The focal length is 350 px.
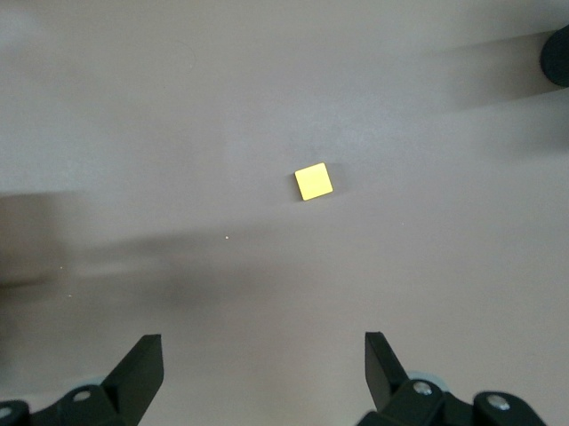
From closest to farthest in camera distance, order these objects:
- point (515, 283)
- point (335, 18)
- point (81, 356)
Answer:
point (335, 18)
point (515, 283)
point (81, 356)

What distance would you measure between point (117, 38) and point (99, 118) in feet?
0.452

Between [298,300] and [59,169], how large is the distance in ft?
1.595

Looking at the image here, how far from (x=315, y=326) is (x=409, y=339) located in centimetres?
17.4

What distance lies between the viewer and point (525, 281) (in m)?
0.608

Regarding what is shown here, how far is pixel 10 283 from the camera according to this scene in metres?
0.633

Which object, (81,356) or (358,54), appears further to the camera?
(81,356)

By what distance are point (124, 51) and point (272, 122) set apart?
0.276 metres

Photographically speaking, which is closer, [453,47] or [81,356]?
[453,47]

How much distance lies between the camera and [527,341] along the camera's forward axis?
62.1 cm

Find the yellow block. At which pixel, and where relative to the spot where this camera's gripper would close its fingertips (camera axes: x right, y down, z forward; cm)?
[313, 182], offset (5.3, -11.1, 38.8)

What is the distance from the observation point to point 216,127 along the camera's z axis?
589 mm

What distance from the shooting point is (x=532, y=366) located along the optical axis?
62.7 centimetres

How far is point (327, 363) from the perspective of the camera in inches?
25.07

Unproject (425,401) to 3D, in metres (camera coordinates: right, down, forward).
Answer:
(0.040, 0.054, 0.099)

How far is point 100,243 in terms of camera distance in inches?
24.38

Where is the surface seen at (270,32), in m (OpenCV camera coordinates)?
(-0.027, -0.303, 0.568)

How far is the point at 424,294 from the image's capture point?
0.615m
